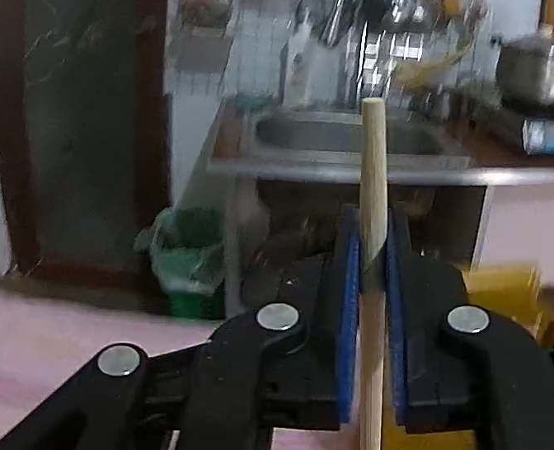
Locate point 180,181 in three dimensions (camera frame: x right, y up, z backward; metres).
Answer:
(-0.319, 0.132, -1.659)

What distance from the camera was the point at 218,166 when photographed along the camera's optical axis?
3.328 feet

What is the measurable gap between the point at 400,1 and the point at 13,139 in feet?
4.517

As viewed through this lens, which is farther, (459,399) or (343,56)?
(343,56)

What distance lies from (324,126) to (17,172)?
1.128m

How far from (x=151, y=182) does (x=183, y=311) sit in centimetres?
48.7

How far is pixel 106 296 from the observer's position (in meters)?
1.788

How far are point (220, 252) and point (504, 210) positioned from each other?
0.716 metres

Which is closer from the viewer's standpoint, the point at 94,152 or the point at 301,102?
the point at 301,102

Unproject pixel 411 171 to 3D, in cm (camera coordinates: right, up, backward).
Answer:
(28.1, 10.8, -103.5)

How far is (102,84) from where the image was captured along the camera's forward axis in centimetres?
154.5

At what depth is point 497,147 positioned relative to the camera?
1.196 m

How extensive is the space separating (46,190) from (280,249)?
87.0cm

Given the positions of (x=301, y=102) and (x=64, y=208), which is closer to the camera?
(x=301, y=102)

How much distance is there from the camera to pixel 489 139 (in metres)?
1.262

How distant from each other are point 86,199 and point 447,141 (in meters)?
1.217

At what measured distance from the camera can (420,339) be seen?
7.7cm

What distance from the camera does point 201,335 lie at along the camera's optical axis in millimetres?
518

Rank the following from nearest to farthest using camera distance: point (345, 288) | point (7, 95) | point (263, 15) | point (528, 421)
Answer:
point (528, 421)
point (345, 288)
point (263, 15)
point (7, 95)

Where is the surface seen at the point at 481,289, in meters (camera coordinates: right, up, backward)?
(0.142, -0.051, -0.343)

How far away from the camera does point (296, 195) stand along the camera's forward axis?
1.154 metres

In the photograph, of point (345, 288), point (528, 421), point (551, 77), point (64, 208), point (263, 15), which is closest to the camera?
point (528, 421)

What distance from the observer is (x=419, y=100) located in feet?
4.881
